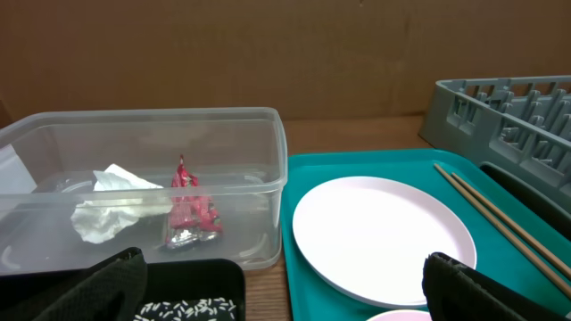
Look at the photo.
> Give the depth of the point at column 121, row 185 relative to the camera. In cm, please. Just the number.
33.4
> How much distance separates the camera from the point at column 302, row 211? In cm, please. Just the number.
33.5
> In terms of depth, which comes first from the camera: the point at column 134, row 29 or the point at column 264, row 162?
point at column 264, row 162
